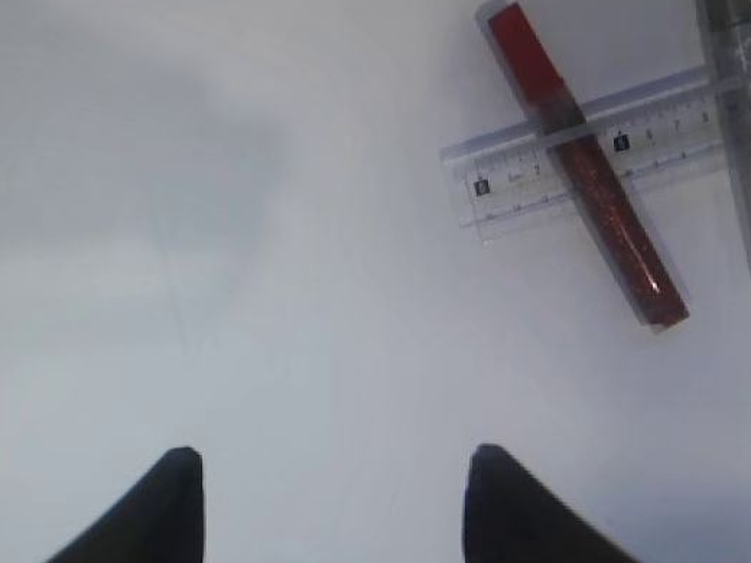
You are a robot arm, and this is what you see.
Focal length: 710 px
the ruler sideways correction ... 11.5cm right
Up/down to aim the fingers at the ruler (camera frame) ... Up
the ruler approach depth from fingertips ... 15.7cm
